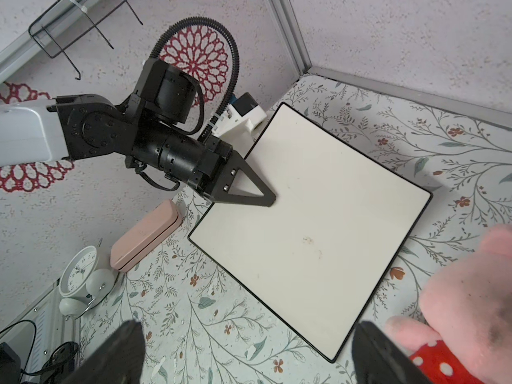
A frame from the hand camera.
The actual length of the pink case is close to seven inches.
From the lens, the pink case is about twenty-two inches away.
